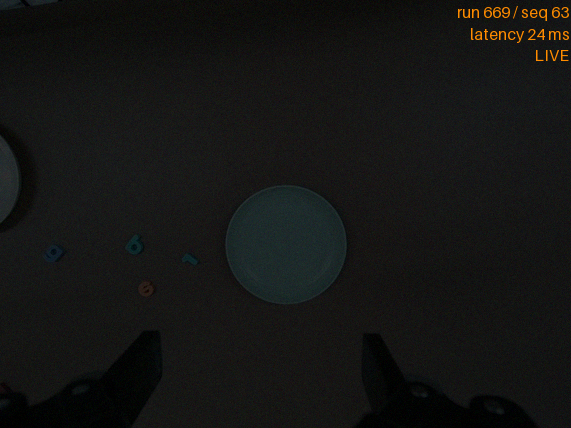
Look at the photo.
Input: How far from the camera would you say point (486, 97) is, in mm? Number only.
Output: 570
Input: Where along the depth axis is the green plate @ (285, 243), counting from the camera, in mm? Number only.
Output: 590
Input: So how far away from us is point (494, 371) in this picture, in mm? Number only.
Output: 610
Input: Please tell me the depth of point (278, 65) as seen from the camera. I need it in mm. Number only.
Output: 568
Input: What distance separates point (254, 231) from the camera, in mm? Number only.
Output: 588
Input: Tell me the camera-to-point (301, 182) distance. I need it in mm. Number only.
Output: 585
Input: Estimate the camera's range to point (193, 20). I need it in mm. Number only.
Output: 563
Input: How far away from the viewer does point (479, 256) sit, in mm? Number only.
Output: 593
